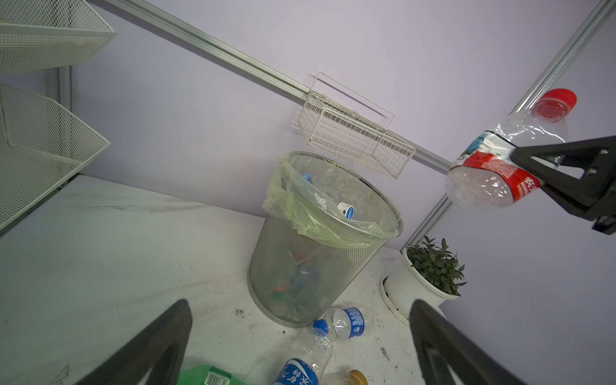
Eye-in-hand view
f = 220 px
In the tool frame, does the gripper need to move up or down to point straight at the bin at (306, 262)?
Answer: down
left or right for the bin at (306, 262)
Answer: right
